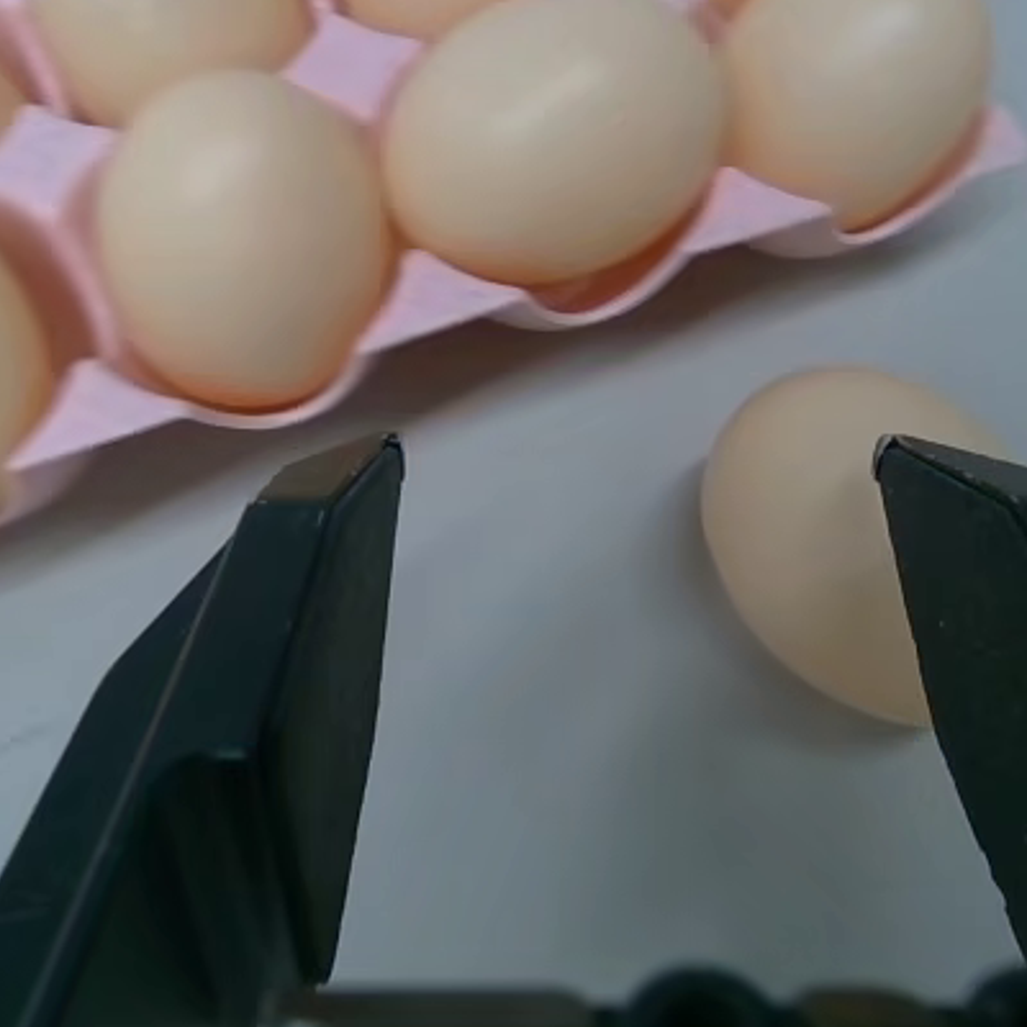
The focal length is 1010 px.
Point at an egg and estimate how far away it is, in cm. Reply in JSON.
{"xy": [833, 537], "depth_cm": 10.9}
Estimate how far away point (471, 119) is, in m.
0.123
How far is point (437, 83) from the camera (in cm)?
12.6
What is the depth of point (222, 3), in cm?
14.4
